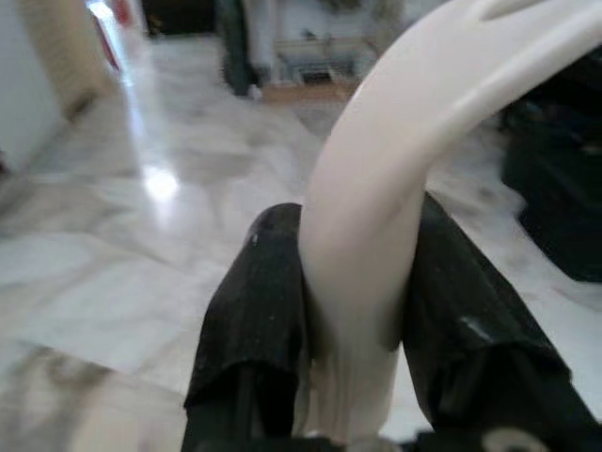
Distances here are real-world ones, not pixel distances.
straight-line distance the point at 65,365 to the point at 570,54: 114 centimeters
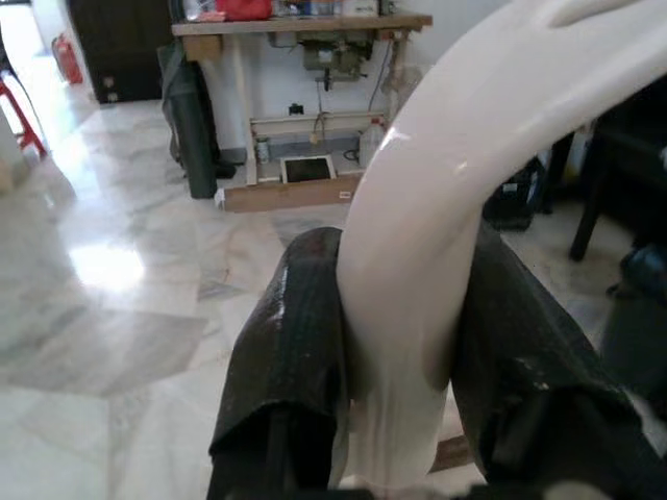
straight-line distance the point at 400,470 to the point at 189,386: 107 centimeters
